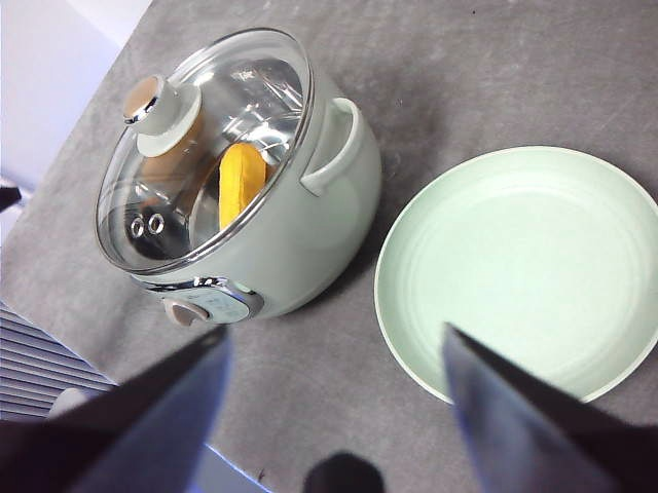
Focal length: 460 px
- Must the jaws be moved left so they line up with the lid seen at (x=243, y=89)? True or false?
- true
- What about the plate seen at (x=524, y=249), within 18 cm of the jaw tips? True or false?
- false
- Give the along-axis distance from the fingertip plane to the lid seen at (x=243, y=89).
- About 14.0 in.
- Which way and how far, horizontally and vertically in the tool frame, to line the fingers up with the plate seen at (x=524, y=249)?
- 5.5 in to the right, 2.2 in down.
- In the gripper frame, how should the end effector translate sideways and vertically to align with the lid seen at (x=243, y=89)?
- 3.5 in to the left, 2.0 in up.
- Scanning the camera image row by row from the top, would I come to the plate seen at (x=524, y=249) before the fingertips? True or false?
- True.
